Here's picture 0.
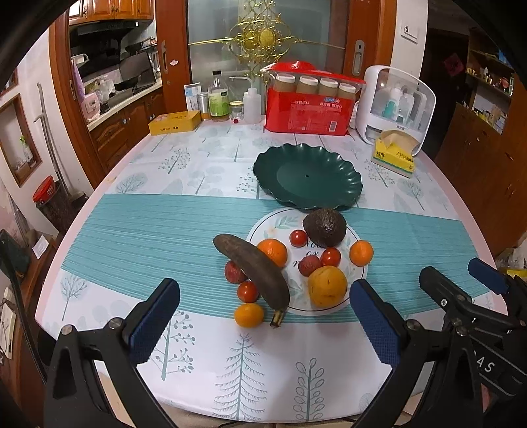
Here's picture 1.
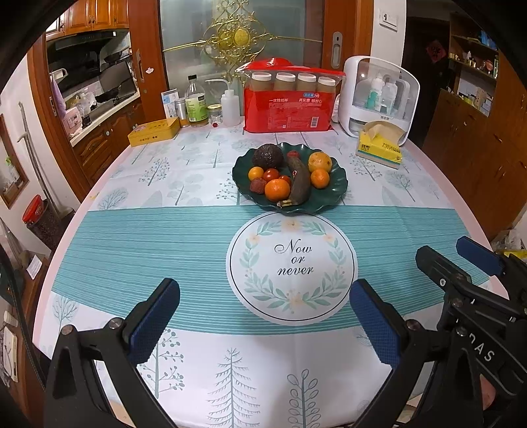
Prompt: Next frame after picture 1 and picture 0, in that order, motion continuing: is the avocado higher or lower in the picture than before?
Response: Lower

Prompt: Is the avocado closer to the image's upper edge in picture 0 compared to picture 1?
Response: No

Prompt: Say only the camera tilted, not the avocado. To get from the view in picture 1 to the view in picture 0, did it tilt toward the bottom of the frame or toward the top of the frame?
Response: Toward the top of the frame

